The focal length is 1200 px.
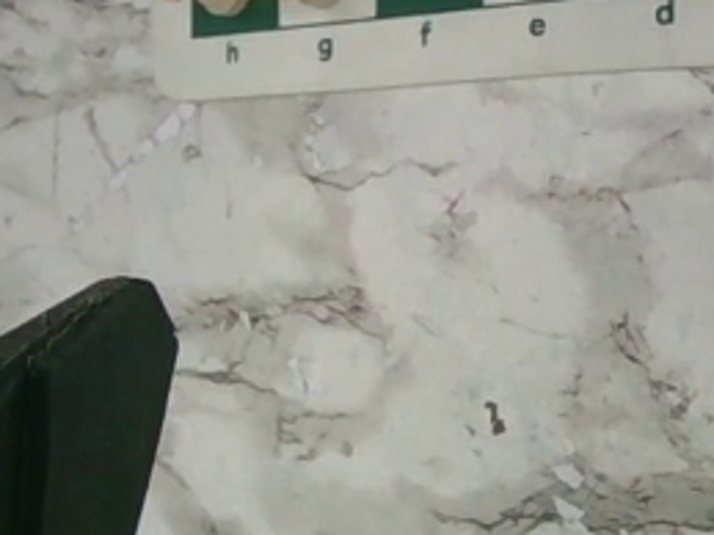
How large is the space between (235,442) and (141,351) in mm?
252

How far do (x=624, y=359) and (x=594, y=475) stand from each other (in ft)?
0.106

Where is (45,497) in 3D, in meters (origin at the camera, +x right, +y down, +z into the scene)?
(-0.029, 0.021, 0.121)

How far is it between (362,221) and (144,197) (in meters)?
0.091

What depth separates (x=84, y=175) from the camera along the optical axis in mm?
432

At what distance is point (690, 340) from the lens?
29.5 centimetres

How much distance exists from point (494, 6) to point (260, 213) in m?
0.104

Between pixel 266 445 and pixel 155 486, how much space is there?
0.052 m

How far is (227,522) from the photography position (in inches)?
15.67

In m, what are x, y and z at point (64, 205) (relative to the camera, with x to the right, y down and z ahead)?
(-0.100, -0.023, 0.438)

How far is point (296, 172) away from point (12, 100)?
0.137 m

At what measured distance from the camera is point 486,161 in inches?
12.97

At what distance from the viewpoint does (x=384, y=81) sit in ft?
1.141

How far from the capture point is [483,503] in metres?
0.338

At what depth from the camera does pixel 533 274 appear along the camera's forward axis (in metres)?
0.323

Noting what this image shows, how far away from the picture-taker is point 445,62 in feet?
1.097

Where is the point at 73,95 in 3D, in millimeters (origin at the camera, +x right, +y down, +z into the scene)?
(-97, -61, 432)

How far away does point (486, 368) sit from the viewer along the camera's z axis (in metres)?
0.334
